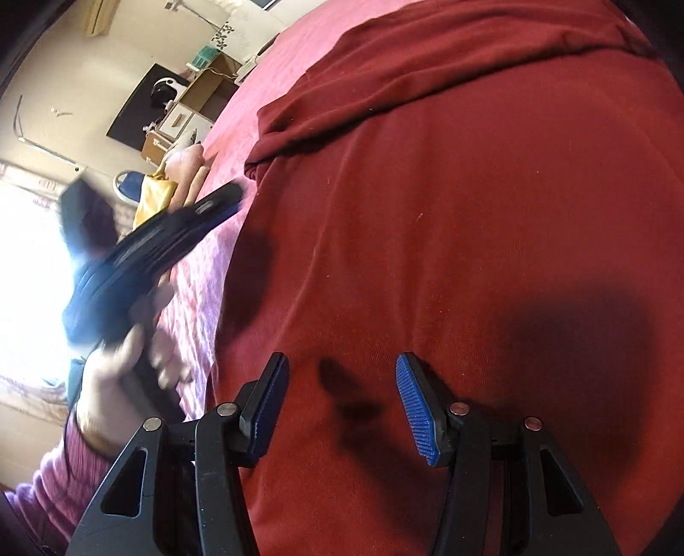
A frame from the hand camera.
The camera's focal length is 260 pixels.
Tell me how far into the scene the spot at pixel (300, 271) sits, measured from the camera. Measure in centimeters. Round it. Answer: 16 cm
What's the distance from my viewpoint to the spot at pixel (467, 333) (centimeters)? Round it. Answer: 10 cm
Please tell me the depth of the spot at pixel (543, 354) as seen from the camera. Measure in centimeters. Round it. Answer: 8 cm
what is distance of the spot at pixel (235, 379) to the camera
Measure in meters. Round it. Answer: 0.17 m
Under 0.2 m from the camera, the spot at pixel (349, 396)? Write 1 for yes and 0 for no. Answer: 1
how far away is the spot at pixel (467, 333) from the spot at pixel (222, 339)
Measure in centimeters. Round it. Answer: 18 cm
